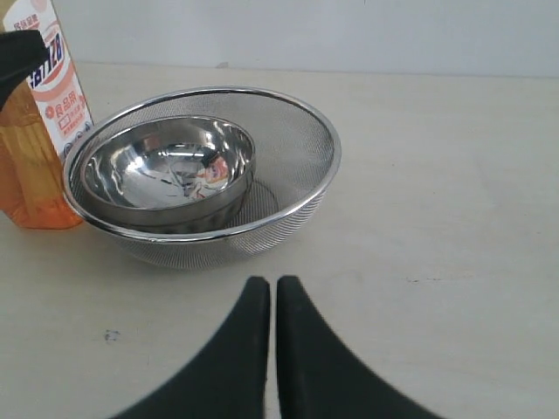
How distant is the surface at [329, 170] from the surface at [192, 285]? [cm] Reply in plain English.
=> That's roughly 14.0 cm.
How far away from the viewer does the surface at [391, 44] sit? [cm] Reply in plain English.
=> It's about 62.7 cm away.
Next: depth of the surface at [443, 91] minus depth of the surface at [329, 170]. [cm] Reply in plain English.
=> 28.1 cm, approximately.
Camera-to-surface at [186, 216] range? [cm] Reply in plain English.
=> Close to 31.6 cm.
Given 80 cm, is the surface at [234, 193] nearer the camera than that?
=> Yes.
In this photo, does the surface at [452, 312] lie less than 50 cm from the point the shot was taken from?
=> Yes.
